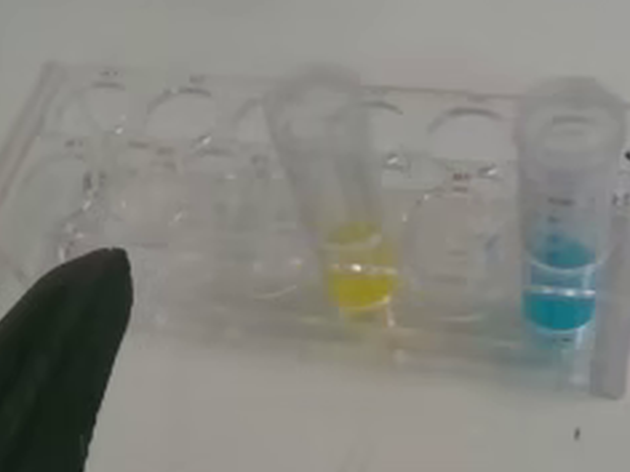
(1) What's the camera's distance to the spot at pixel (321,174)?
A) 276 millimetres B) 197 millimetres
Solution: A)
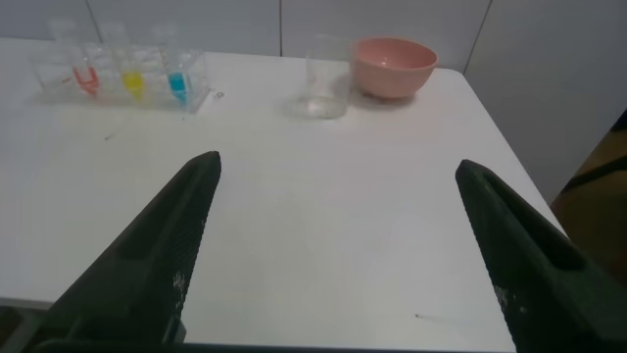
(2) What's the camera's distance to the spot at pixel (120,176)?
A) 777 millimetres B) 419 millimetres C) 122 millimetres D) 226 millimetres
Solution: B)
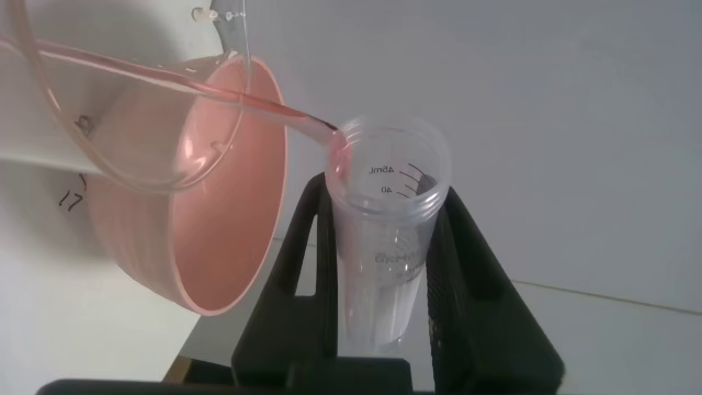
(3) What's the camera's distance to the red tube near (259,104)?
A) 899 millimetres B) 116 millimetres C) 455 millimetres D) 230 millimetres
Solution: D)
